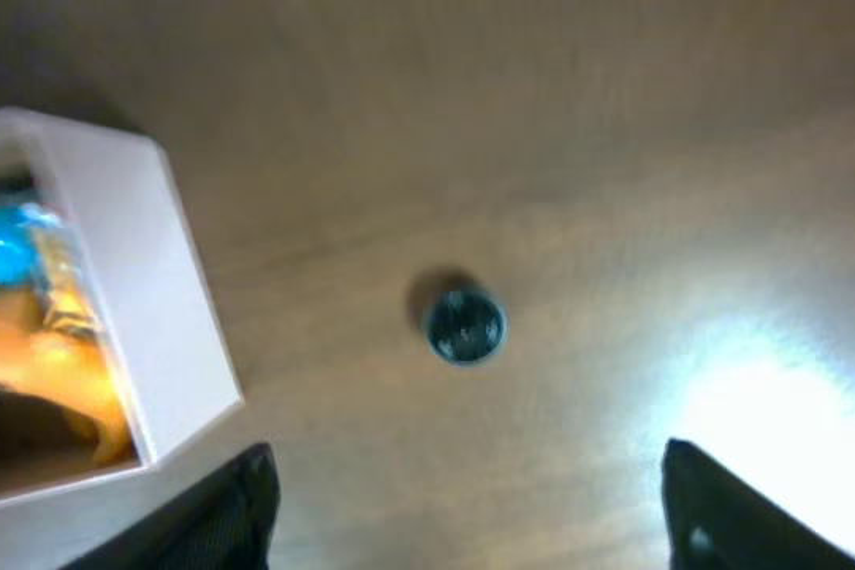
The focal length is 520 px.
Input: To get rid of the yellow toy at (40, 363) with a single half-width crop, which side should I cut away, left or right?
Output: left
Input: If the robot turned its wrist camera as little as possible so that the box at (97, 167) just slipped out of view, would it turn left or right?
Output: right
